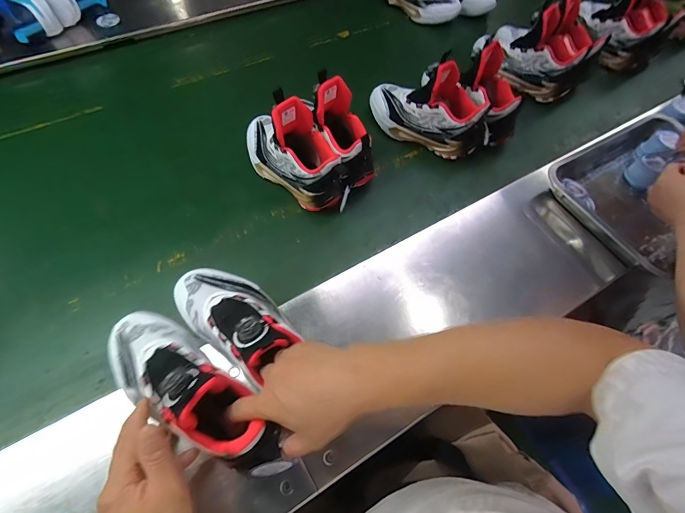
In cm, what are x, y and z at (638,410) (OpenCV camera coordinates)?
(20.5, 10.6, 24.5)

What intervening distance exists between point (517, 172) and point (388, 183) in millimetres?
280

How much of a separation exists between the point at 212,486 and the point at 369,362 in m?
0.349

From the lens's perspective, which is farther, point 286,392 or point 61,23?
point 61,23

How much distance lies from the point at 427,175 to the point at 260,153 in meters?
0.325

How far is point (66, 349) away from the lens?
0.516 m

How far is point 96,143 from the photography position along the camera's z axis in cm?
70.2

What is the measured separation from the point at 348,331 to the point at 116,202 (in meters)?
0.479

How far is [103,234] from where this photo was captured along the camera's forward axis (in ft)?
2.008

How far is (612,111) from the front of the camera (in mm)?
835

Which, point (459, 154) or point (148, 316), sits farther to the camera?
point (459, 154)

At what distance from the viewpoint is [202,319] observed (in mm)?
450

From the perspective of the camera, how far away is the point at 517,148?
739 mm

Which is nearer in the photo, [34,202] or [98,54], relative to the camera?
[34,202]

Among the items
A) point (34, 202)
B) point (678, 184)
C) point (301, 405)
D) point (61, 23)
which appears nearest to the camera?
point (301, 405)

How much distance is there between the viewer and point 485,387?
30.5 cm

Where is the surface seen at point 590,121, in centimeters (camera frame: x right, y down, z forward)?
(56.5, -30.6, 80.8)

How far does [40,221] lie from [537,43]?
103.8 cm

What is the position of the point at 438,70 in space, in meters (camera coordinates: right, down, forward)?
(0.173, -0.335, 0.639)

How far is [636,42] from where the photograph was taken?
85.7cm

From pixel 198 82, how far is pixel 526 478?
0.967 metres

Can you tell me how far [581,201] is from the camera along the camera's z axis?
61.8 cm

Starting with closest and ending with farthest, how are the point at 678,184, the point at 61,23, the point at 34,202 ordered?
the point at 678,184 < the point at 34,202 < the point at 61,23
